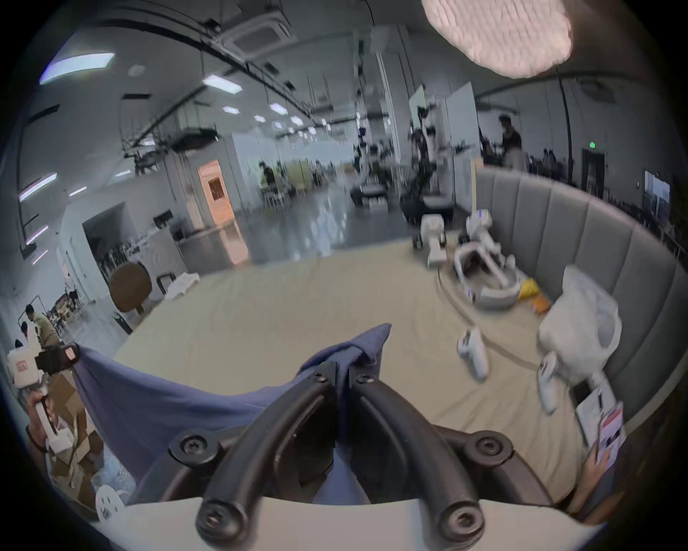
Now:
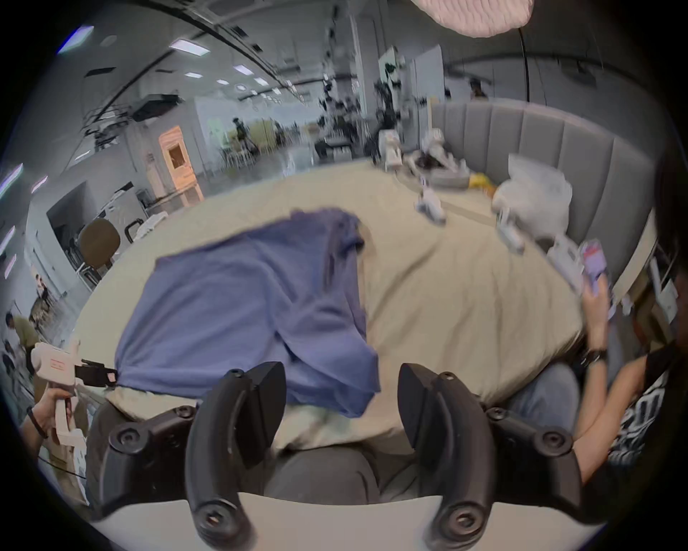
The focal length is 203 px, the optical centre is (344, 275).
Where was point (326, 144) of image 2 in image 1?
[362, 193]
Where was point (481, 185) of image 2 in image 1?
[530, 297]
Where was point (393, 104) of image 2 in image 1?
[429, 154]
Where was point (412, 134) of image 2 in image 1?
[447, 181]
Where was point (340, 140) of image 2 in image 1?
[375, 188]
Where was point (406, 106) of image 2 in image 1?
[442, 154]
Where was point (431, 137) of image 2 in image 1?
[478, 221]
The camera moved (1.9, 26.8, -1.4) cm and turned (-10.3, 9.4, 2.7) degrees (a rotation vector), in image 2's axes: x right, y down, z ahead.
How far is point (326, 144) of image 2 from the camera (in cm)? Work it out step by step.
Match in image 1: (362, 193)
Lens distortion: too large to triangulate
Depth ~ 334.3 cm
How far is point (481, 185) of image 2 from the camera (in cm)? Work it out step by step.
Match in image 1: (530, 297)
Lens distortion: too large to triangulate
Depth ~ 59.6 cm
